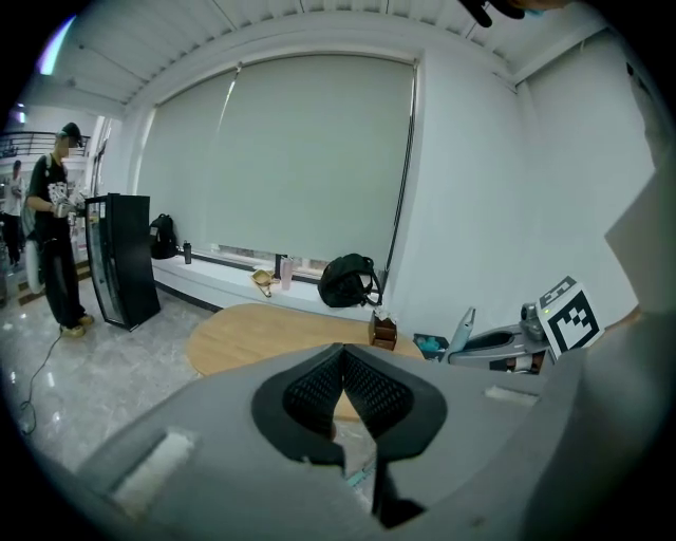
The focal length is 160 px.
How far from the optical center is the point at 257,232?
4.040 ft

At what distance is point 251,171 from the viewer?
1097 millimetres

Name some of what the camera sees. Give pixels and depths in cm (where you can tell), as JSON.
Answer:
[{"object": "teal handle", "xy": [464, 330], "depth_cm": 17.4}, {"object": "black cabinet", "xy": [121, 260]}, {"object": "person", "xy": [53, 243]}]

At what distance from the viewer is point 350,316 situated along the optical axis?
3.638 feet

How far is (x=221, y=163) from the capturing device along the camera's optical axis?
1083mm

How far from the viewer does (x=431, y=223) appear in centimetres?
90.9

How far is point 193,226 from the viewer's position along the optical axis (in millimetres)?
1256

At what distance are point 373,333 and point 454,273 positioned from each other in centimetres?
77.0

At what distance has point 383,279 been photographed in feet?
4.230

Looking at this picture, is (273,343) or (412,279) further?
(412,279)

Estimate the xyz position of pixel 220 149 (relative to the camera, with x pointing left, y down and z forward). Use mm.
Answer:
(1083, -1082, 1047)

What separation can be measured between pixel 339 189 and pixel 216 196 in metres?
1.125

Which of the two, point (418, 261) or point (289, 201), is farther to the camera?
point (289, 201)

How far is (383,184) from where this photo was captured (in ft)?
3.533

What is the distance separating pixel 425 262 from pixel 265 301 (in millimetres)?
1174

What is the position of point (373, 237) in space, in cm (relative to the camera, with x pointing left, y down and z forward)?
(-25.6, -23.7, 118.5)

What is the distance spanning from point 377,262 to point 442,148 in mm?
930
